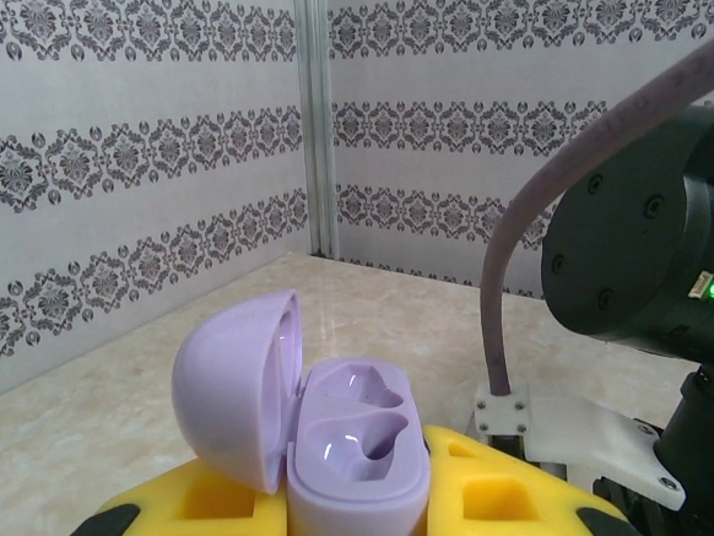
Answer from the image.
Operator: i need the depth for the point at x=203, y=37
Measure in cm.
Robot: Depth: 60.6 cm.
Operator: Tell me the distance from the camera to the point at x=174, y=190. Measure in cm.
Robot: About 60.6 cm from the camera.
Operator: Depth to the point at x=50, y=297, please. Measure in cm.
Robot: Estimated at 49.3 cm.
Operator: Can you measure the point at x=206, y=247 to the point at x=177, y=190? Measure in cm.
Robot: Straight line: 9.1 cm.
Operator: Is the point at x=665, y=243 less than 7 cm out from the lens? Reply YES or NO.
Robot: NO.
